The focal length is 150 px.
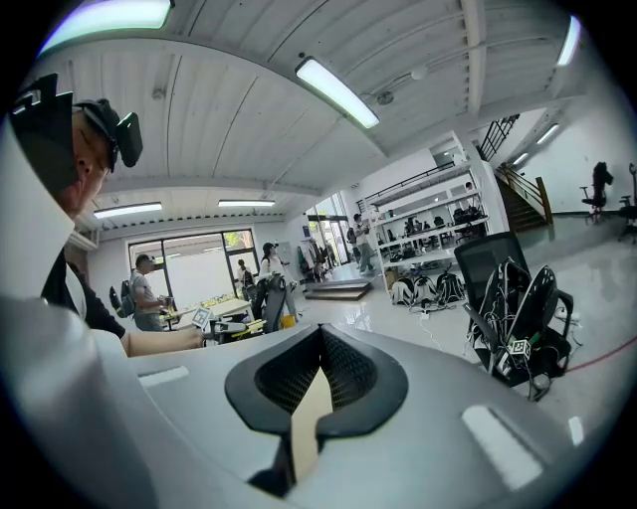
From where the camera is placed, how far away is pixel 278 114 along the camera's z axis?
136.3 centimetres

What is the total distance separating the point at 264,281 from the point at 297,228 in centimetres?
320.2

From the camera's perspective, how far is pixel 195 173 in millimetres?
1793

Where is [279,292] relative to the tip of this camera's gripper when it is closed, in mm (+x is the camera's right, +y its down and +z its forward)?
(-418, 385, 1429)

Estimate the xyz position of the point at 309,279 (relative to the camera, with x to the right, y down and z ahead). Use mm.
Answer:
(-347, 953, 4979)

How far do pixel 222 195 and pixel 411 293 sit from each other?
392.0 centimetres

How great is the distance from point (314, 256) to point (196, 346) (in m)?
4.587

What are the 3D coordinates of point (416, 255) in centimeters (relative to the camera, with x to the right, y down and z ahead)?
(177.9, 8.4, 248.8)

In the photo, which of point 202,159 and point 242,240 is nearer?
point 202,159

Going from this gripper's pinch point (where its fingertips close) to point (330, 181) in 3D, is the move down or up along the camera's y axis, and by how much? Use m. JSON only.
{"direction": "up", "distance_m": 1.776}

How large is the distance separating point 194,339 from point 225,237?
4.420 meters

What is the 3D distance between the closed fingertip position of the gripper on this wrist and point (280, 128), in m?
2.257

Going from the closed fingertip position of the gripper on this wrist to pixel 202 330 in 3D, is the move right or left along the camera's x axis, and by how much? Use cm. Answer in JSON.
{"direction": "left", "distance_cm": 36.4}

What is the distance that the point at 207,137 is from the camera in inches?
51.32

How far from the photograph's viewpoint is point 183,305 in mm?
3056

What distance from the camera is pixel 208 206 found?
293.2 centimetres

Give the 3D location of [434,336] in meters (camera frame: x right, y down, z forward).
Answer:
(1.177, 0.873, 1.201)

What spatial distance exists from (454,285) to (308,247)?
401.0 cm

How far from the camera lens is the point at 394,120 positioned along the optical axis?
1.766 metres

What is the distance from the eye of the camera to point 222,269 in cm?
386.2

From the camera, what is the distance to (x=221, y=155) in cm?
169.4

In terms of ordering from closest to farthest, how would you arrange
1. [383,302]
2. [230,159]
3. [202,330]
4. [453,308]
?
[202,330] → [453,308] → [230,159] → [383,302]

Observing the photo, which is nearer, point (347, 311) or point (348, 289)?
point (347, 311)

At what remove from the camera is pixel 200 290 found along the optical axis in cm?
342.4

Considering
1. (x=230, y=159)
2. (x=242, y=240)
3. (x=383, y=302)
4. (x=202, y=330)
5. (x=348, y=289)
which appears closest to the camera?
(x=202, y=330)

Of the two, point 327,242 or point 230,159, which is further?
point 327,242

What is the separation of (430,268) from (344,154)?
8.934 feet
